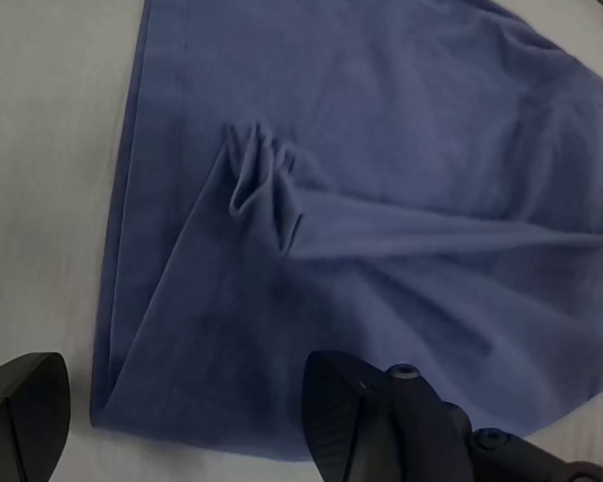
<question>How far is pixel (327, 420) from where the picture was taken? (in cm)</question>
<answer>10.7 cm</answer>
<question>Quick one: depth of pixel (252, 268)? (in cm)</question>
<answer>13.4 cm</answer>
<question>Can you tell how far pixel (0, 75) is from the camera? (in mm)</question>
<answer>112 mm</answer>
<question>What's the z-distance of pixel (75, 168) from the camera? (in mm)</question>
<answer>117 mm</answer>
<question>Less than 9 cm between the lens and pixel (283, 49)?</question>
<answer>no</answer>
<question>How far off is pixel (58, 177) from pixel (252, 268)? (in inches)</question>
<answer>3.2 in</answer>
